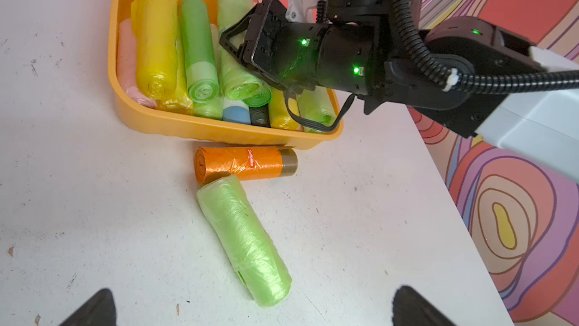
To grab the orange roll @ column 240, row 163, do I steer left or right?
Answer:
left
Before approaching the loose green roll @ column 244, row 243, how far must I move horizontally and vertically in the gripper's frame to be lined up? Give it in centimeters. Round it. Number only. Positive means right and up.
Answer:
[-1, -15]
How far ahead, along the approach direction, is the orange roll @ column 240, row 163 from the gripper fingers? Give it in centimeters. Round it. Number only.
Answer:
26
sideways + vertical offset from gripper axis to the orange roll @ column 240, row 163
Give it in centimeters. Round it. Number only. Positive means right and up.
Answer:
[-1, -10]
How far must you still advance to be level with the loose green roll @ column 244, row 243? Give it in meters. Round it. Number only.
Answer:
0.17
